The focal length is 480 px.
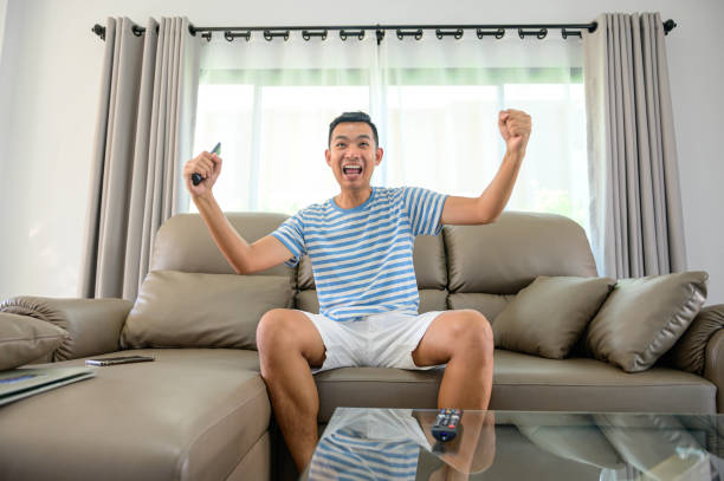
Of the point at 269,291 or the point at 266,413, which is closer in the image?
the point at 266,413

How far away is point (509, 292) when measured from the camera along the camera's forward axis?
192cm

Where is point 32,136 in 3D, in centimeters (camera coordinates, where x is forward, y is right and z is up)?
(283, -195, 62)

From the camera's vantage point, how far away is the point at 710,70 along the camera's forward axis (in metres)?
2.70

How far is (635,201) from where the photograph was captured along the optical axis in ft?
8.09

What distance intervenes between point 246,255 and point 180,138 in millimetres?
1492

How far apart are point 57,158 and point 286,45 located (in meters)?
1.51

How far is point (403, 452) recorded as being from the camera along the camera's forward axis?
73 centimetres

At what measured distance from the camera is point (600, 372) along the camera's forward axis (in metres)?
1.30

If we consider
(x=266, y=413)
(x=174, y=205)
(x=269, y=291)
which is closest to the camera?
(x=266, y=413)

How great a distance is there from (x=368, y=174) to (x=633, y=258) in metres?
1.63

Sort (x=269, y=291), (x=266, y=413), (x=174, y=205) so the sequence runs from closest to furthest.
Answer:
(x=266, y=413) → (x=269, y=291) → (x=174, y=205)

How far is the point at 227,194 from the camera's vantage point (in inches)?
106

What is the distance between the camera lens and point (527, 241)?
1.95 m

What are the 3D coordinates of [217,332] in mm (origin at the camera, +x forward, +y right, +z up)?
(1673, -508, -324)

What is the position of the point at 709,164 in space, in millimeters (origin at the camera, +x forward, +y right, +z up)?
(2646, 1926, 420)

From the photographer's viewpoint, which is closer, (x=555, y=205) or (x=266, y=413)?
(x=266, y=413)

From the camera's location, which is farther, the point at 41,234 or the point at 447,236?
the point at 41,234

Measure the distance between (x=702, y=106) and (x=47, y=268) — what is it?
12.6 ft

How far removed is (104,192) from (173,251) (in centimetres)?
94

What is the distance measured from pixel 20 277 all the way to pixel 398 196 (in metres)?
2.44

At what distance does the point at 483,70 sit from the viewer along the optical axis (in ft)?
8.89

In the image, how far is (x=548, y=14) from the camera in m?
2.76
